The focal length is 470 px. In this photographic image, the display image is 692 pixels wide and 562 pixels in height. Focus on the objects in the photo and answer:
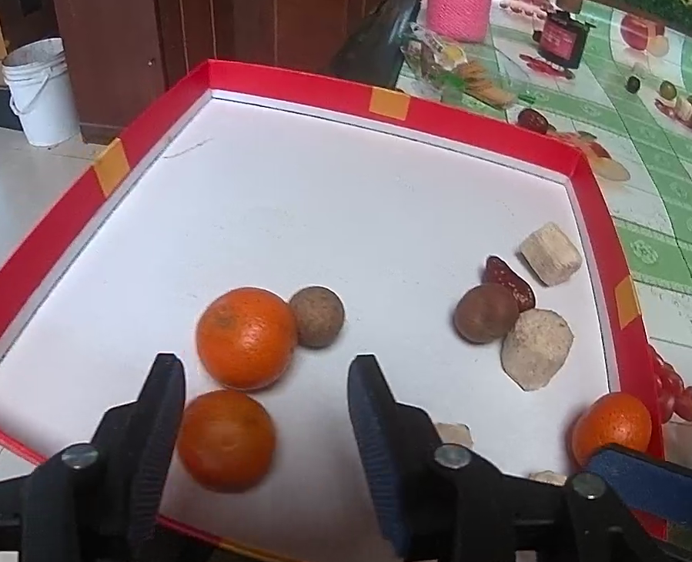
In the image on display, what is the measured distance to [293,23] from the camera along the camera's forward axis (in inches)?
50.76

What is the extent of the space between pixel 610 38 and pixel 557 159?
46.3cm

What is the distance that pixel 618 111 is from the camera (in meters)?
0.42

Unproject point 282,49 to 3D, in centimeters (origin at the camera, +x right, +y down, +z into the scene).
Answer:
(-18.1, -72.6, 136.1)

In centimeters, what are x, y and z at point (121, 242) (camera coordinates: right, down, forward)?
(-10.2, -1.6, 19.8)

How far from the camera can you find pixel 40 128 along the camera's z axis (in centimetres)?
147.5

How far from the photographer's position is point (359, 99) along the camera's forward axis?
28.6 cm

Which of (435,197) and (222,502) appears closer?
(222,502)

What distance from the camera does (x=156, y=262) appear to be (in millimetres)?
195

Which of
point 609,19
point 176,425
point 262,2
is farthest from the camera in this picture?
point 262,2

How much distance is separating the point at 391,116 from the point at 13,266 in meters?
0.23

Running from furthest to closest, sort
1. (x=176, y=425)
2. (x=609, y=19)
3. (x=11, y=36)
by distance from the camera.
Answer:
(x=11, y=36) → (x=609, y=19) → (x=176, y=425)

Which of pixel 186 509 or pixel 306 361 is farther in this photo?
pixel 306 361

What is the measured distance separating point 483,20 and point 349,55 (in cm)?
17.9

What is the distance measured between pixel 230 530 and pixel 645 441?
0.494ft

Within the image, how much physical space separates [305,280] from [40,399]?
0.12 meters

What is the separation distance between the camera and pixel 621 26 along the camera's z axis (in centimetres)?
54.6

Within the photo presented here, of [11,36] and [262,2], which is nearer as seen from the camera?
[262,2]

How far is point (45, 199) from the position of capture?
1.32 m

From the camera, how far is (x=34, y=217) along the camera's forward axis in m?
1.26

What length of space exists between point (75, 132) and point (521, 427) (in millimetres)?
1884

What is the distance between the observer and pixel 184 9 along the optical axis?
3.940ft

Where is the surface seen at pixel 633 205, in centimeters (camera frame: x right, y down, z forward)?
(21.5, -4.9, 30.1)
